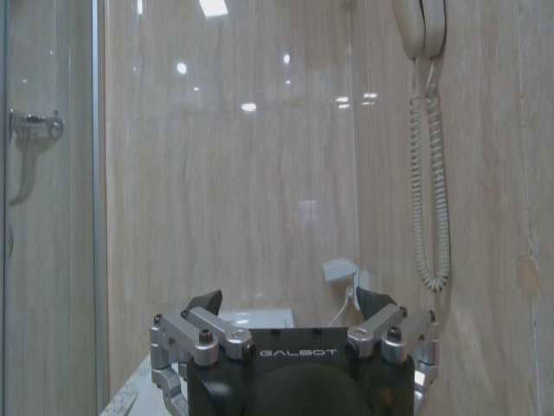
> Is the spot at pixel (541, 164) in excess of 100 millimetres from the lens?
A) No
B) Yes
B)
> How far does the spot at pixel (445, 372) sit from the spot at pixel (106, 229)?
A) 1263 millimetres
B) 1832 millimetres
A)
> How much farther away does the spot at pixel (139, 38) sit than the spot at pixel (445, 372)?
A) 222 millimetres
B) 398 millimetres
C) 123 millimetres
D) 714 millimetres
D)
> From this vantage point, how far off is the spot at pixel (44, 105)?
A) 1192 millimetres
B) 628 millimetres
A)
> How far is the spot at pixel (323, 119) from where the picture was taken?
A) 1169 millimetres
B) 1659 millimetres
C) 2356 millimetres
A)
